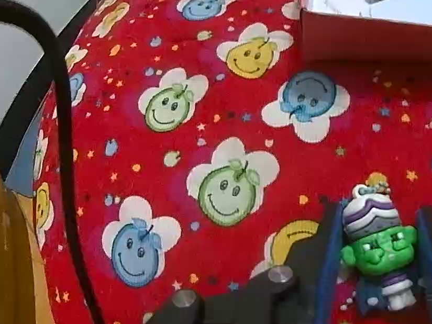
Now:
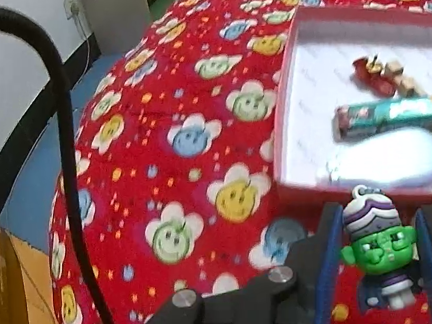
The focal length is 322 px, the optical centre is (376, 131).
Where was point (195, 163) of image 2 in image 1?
[206, 25]
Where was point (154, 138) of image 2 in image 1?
[162, 11]
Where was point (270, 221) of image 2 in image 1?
[290, 75]
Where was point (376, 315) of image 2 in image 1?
[422, 186]
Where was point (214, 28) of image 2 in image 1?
out of view
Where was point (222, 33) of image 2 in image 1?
out of view
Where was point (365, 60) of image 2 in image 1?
out of view
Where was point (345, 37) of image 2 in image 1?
out of view
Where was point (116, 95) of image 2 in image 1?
out of view
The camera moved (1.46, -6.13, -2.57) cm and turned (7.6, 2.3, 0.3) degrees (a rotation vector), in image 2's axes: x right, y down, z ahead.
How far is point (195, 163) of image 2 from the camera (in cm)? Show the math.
In image 1: (206, 25)
Lens distortion: too large to triangulate
Depth ≈ 19.3 cm
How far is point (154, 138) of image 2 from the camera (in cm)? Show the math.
In image 1: (162, 11)
Lens distortion: too large to triangulate
Depth ≈ 19.7 cm
